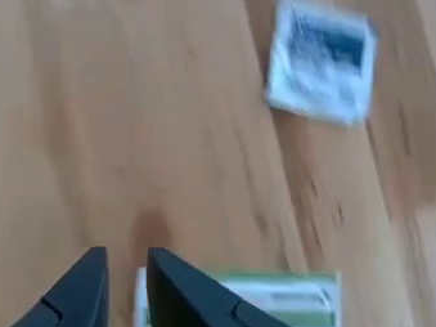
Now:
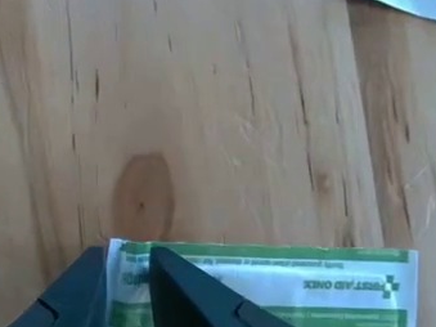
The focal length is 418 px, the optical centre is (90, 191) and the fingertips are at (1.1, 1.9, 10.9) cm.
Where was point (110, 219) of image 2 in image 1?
[131, 254]
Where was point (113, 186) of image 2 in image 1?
[131, 231]
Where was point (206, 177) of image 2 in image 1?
[190, 223]
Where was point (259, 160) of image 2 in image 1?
[222, 211]
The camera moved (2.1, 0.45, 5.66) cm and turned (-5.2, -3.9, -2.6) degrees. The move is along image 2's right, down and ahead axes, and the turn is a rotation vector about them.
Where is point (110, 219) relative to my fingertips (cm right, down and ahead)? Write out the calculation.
In image 1: (131, 254)
Lens distortion: small
Corrected for the turn = (131, 254) rotated by (5.2, 3.9, 2.6) degrees = (157, 218)
Disparity in x = 157 - 110 = 47 px
Pixels from centre = 157 - 90 = 67 px
Depth = (focal length * move right - pixels from centre * move ahead) / disparity = (418 * 2.1 - 67 * 5.66) / 47 = (877.8 - 379.22) / 47 = 498.58 / 47 = 10.6 cm
Right of the camera = (x - centre x) * depth / focal length = (110 - 90) * 10.6 / 418 = 0.5 cm
Down from the camera = (y - centre y) * depth / focal length = (219 - 191) * 10.6 / 418 = 0.7 cm
Offset = (right, down, depth) - fingertips = (0.5, 0.7, 10.6) - (1.1, 1.9, 10.9) = (-0.6, -1.2, -0.3) cm
Between the fingers? maybe
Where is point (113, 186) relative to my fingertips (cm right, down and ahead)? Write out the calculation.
In image 1: (131, 231)
Lens distortion: small
Corrected for the turn = (131, 231) rotated by (5.2, 3.9, 2.6) degrees = (159, 196)
Disparity in x = 159 - 113 = 46 px
Pixels from centre = 159 - 90 = 69 px
Depth = (focal length * move right - pixels from centre * move ahead) / disparity = (418 * 2.1 - 69 * 5.66) / 46 = (877.8 - 390.54) / 46 = 487.26 / 46 = 10.6 cm
Right of the camera = (x - centre x) * depth / focal length = (113 - 90) * 10.6 / 418 = 0.6 cm
Down from the camera = (y - centre y) * depth / focal length = (186 - 191) * 10.6 / 418 = -0.1 cm
Offset = (right, down, depth) - fingertips = (0.6, -0.1, 10.6) - (1.1, 1.9, 10.9) = (-0.5, -2.0, -0.3) cm
Between the fingers? no
